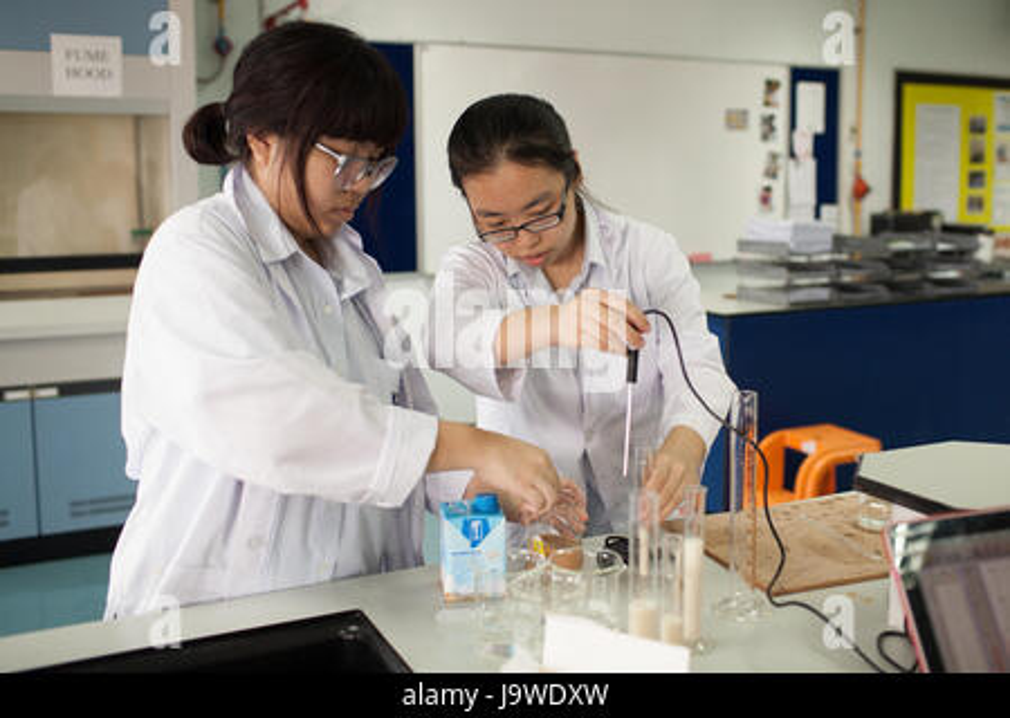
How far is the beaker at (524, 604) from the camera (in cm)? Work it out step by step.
Edge pixels: (528, 549), (525, 651)
Actual span ≈ 12.4 cm
Span in the image = √((528 − 525)² + (651 − 549)²) = 102 px
Focal length ≈ 930 px
Depth = focal length × actual span ÷ span in the image = 930 × 12.4 ÷ 102 = 113.1 cm
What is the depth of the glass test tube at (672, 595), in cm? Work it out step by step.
Edge pixels: (670, 533), (673, 643)
Actual span ≈ 12.4 cm
Span in the image = √((673 − 670)² + (643 − 533)²) = 110 px
Depth = focal length × actual span ÷ span in the image = 930 × 12.4 ÷ 110 = 104.8 cm
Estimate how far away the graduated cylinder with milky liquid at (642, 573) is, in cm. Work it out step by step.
Edge pixels: (645, 487), (643, 638)
Actual span ≈ 17.3 cm
Span in the image = √((645 − 643)² + (638 − 487)²) = 151 px
Depth = focal length × actual span ÷ span in the image = 930 × 17.3 ÷ 151 = 106.5 cm
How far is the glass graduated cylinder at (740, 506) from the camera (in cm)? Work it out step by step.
Edge pixels: (753, 391), (738, 622)
Actual span ≈ 30.3 cm
Span in the image = √((753 − 738)² + (622 − 391)²) = 231 px
Depth = focal length × actual span ÷ span in the image = 930 × 30.3 ÷ 231 = 122.0 cm
